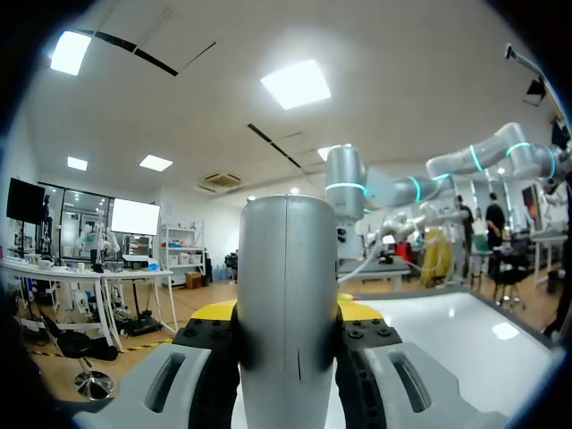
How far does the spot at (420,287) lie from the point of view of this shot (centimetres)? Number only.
289.0
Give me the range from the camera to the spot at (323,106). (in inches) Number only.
80.9
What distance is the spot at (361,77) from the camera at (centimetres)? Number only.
150.1
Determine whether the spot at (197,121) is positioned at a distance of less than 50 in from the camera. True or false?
false
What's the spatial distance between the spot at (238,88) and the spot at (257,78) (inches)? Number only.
10.5
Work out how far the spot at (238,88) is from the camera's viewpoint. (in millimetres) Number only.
1667
